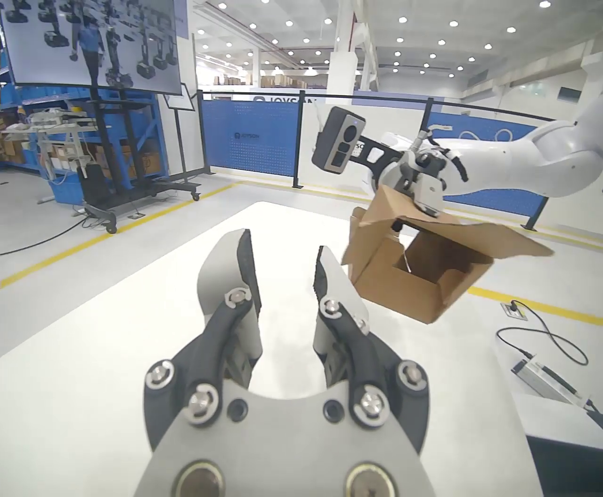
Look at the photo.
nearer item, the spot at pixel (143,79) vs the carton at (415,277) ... carton at (415,277)
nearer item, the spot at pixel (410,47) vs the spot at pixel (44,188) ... spot at pixel (44,188)
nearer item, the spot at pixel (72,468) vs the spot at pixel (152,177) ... spot at pixel (72,468)
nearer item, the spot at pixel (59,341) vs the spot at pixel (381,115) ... spot at pixel (59,341)
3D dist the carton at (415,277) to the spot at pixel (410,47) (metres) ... 7.2
